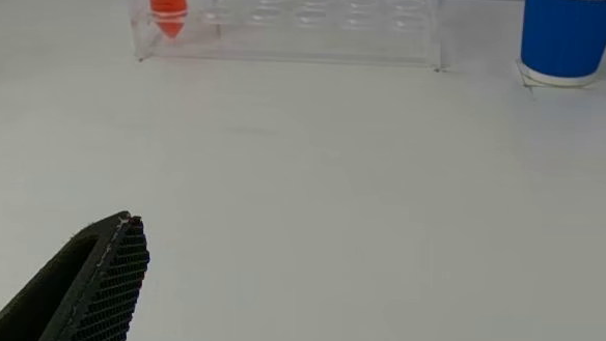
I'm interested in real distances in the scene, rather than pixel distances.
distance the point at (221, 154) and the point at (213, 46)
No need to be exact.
around 160 mm

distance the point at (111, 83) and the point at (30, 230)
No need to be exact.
around 176 mm

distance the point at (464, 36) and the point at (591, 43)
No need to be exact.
around 128 mm

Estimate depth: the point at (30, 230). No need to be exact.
around 359 mm

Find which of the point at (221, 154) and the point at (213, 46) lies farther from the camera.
the point at (213, 46)

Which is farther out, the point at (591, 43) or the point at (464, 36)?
the point at (464, 36)

